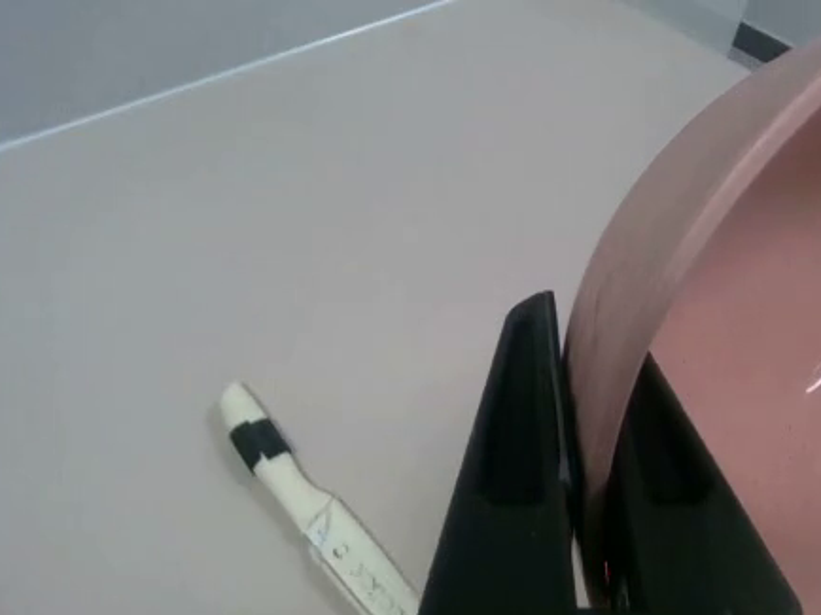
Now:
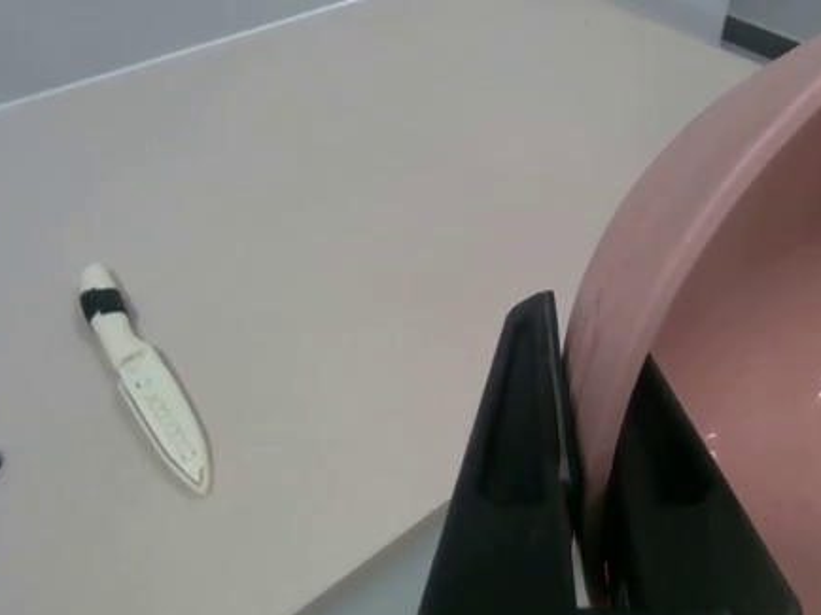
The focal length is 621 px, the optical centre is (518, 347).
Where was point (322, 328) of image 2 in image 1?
hidden
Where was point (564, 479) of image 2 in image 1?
on the gripper
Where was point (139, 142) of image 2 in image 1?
[212, 195]
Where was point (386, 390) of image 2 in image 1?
hidden
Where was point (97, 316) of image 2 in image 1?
[262, 462]
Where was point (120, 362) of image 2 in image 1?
[305, 523]
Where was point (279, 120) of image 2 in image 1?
[366, 166]
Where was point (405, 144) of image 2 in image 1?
[516, 205]
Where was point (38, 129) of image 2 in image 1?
[80, 172]
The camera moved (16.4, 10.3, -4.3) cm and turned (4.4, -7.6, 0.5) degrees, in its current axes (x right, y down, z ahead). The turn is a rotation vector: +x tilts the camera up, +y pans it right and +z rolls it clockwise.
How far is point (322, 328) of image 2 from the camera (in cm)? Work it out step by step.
In image 1: hidden, so can't triangulate
Depth by eye ≈ 39.0 cm
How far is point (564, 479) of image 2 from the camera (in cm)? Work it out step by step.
In image 1: it moves with the camera, so can't triangulate
Depth by eye ≈ 8.0 cm
